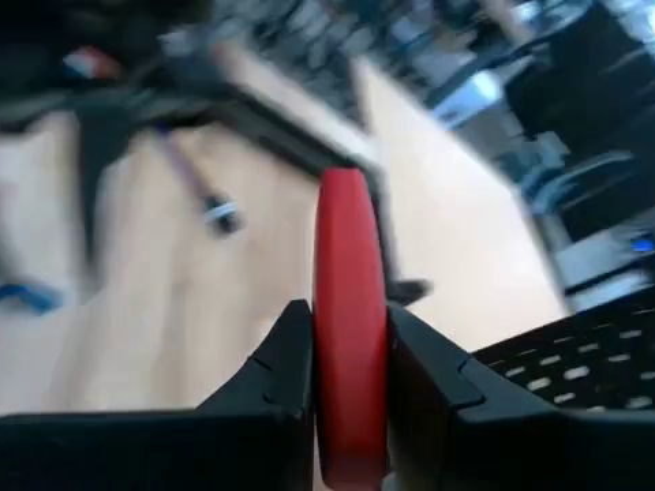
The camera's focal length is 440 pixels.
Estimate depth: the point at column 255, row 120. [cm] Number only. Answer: 54.1
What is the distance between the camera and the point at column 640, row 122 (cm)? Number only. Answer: 312.6
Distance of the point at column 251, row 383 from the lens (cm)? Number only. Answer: 6.5
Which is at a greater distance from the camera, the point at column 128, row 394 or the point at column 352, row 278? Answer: point at column 128, row 394
